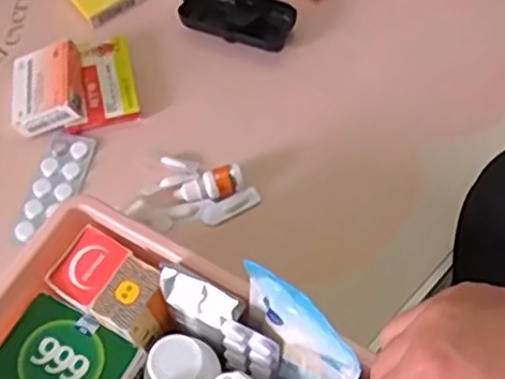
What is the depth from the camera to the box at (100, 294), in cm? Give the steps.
Edge pixels: (66, 252), (169, 329)
Real size parallel to the image plane: about 9.4 cm
Apparent size = sqrt((169 - 66)^2 + (329 - 252)^2) = 129 px
Focal length: about 700 px
Depth = focal length * real size / apparent size = 700 * 9.4 / 129 = 51.0 cm
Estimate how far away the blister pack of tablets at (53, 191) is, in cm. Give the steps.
Edge pixels: (70, 134), (22, 246)
Real size parallel to the image plane: about 11.0 cm
Apparent size = sqrt((70 - 22)^2 + (246 - 134)^2) = 122 px
Depth = focal length * real size / apparent size = 700 * 11.0 / 122 = 63.1 cm
